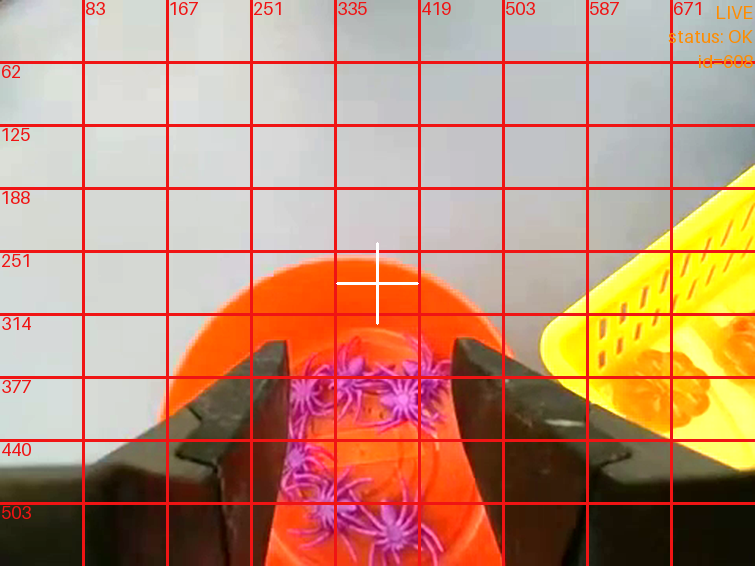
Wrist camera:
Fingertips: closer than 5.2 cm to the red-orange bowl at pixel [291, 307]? Nope.
